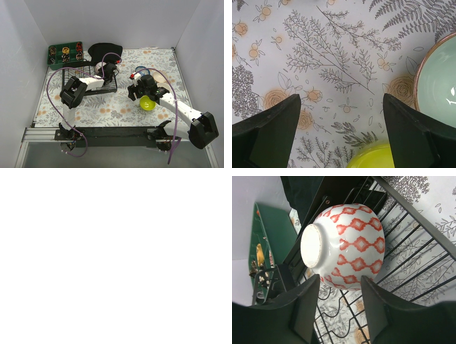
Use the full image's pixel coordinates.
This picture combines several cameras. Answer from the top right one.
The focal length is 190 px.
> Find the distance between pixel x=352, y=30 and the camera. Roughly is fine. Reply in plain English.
In camera coordinates, pixel x=352, y=30 has a depth of 9in.
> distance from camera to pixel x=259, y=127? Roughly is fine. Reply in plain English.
Relative to the camera, pixel x=259, y=127 sits at a depth of 3in.
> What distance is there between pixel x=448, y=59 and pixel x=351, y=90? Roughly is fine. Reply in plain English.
The actual distance between pixel x=448, y=59 and pixel x=351, y=90 is close to 5in.
